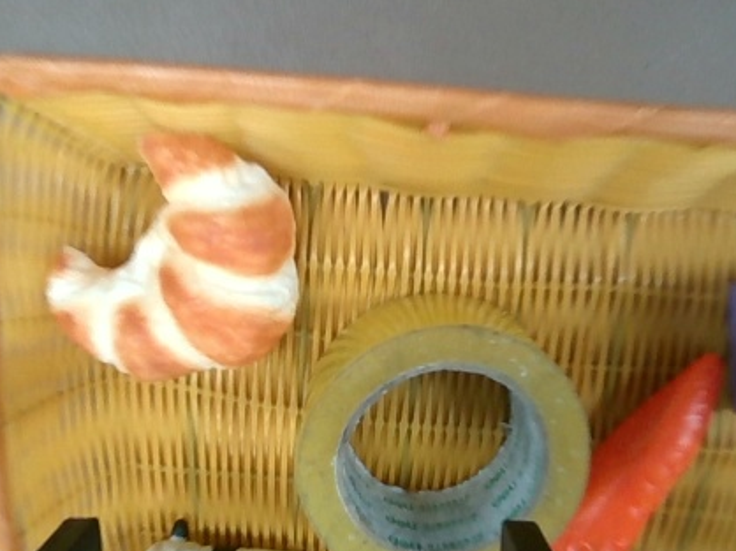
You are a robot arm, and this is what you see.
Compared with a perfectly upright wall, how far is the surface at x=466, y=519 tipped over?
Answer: ~5°
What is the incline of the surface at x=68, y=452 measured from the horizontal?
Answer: ~68°
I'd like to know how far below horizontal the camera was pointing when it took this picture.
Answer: ~77°
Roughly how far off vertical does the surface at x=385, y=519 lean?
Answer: ~4°
